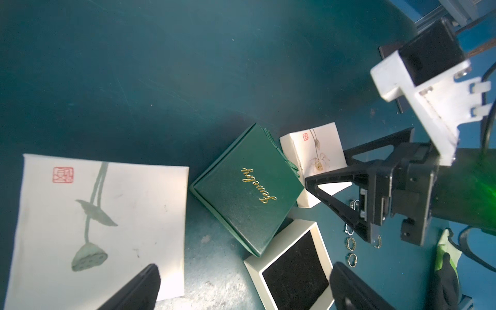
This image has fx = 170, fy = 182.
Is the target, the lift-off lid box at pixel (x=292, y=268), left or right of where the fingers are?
right

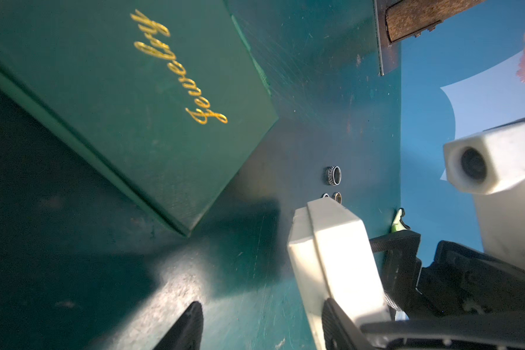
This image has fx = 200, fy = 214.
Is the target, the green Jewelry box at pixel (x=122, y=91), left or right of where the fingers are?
left

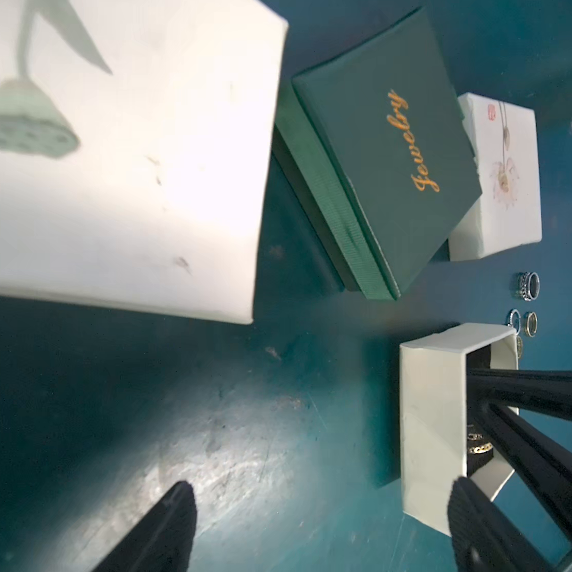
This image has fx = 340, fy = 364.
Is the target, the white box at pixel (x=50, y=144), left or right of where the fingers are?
left

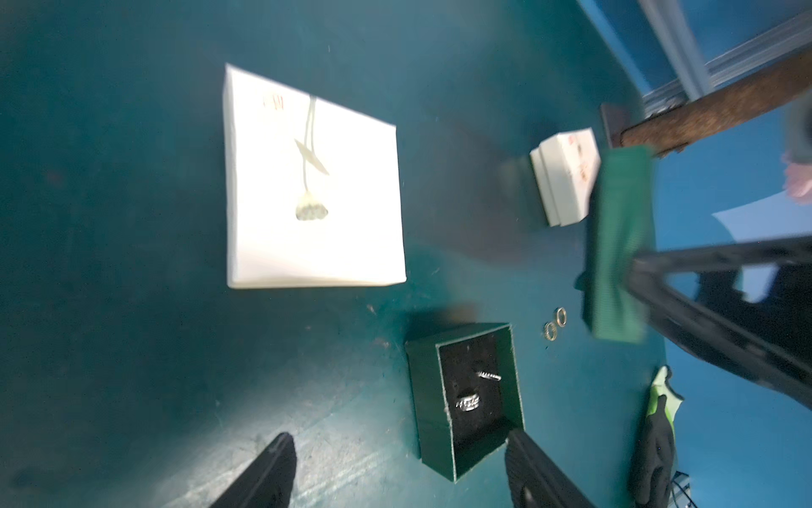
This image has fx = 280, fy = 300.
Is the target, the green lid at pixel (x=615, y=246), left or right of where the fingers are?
right

